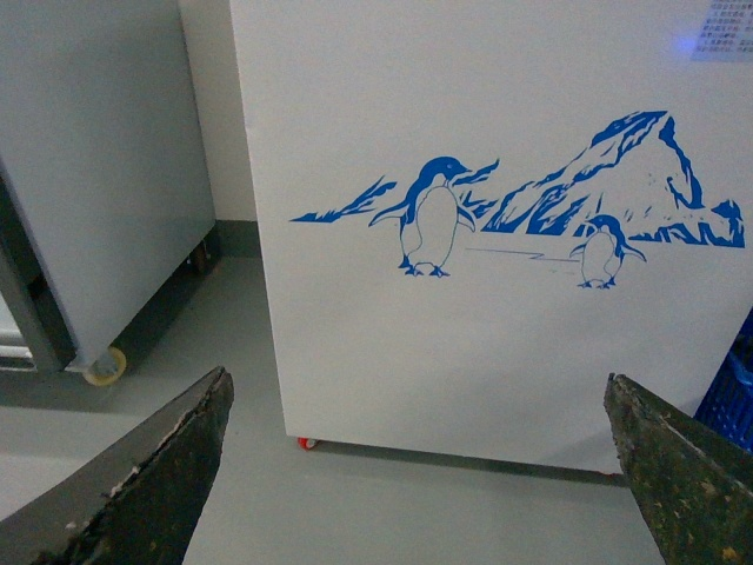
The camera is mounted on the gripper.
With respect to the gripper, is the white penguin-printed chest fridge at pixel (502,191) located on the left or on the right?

Right.

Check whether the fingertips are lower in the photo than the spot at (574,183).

Yes.

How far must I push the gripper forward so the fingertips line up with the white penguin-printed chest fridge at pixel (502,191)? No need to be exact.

13 inches.

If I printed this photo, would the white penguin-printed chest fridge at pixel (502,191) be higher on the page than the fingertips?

Yes.

